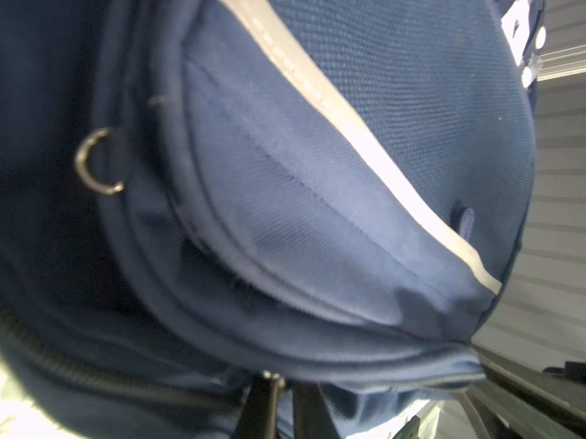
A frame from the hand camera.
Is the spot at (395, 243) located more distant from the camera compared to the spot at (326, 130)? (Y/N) Y.
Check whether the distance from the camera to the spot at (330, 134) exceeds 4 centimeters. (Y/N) Y.
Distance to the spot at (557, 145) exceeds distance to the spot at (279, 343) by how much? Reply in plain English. Around 49.3 centimeters deeper.
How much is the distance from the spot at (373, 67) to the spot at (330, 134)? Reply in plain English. ~2.7 centimeters
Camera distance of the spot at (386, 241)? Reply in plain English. Approximately 9.1 centimeters.
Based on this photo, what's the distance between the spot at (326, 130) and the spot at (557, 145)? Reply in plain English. About 77.3 centimeters, straight-line.
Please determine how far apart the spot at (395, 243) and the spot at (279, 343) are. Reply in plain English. It comes to 5.4 centimeters.
